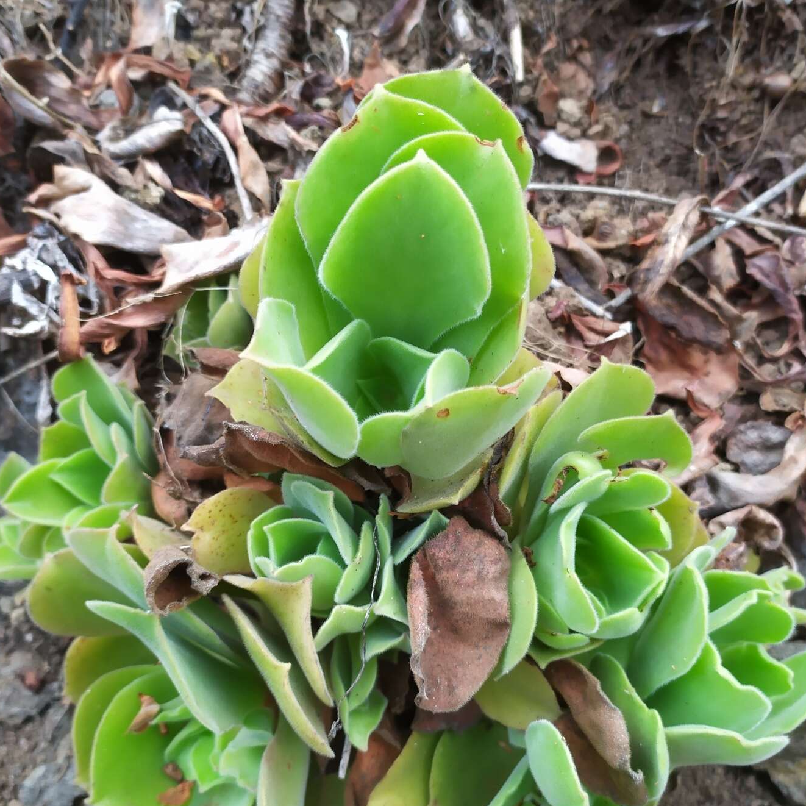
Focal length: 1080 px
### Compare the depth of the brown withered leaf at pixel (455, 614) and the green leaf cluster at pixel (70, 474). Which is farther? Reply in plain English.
I'd go with the green leaf cluster.

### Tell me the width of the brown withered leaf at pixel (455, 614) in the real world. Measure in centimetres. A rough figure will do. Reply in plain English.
Maybe 3 centimeters.

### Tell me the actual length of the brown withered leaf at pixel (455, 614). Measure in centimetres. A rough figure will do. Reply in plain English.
Best guess, 6 centimeters.

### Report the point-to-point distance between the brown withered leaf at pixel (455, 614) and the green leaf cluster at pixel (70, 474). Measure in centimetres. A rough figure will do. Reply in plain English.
Around 18 centimeters.

